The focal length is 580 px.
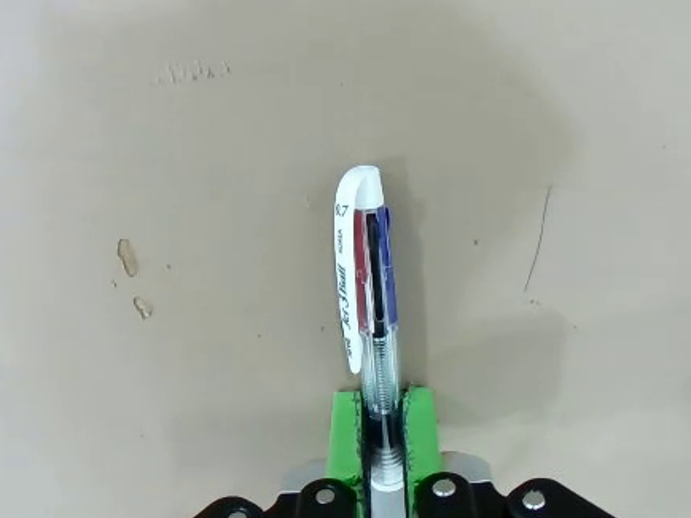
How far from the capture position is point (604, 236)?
13.7cm

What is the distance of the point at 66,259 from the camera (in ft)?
0.460

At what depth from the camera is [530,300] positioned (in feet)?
0.473

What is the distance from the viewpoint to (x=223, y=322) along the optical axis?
0.483 ft

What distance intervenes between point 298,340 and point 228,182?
4.5cm

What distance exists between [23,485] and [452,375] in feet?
0.513

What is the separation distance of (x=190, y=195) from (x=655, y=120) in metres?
0.114

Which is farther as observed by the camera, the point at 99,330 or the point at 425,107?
the point at 99,330

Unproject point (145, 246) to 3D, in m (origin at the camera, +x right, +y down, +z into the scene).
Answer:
(-0.050, -0.003, 0.139)

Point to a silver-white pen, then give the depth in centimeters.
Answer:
(366, 300), 13.3 centimeters

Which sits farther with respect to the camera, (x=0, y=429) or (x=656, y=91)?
(x=0, y=429)

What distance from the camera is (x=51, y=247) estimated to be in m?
0.139

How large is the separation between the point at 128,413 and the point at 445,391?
93mm

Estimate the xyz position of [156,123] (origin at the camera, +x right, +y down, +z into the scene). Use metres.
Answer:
(-0.044, -0.031, 0.127)

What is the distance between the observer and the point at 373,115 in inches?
4.96

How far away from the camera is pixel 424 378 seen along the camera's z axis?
0.504 ft

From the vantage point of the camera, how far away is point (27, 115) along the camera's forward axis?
125mm

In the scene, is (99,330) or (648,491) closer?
(99,330)
